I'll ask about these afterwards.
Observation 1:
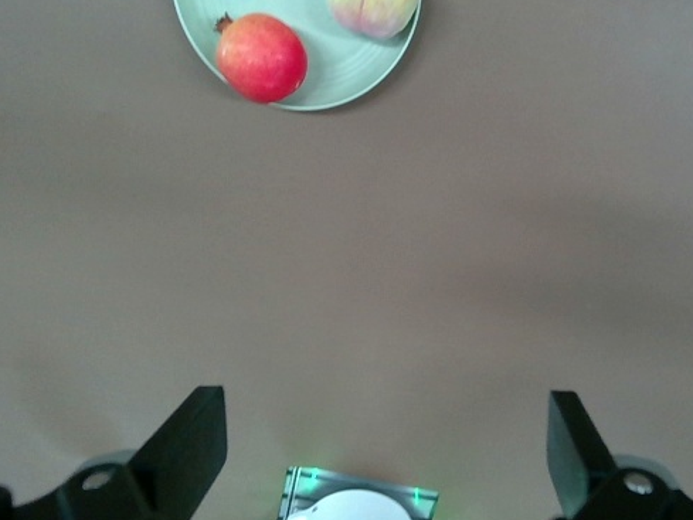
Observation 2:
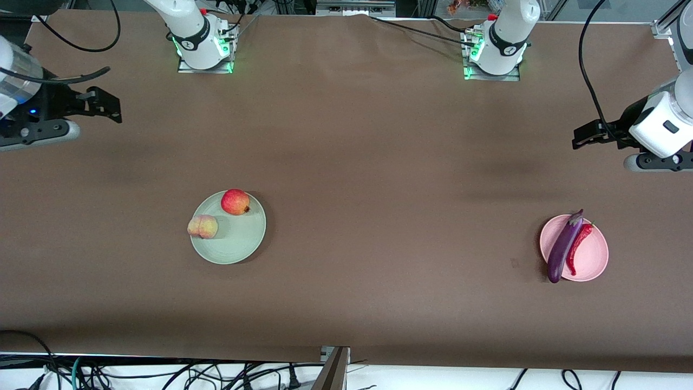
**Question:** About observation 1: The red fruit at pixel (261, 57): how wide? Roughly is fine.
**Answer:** 8 centimetres

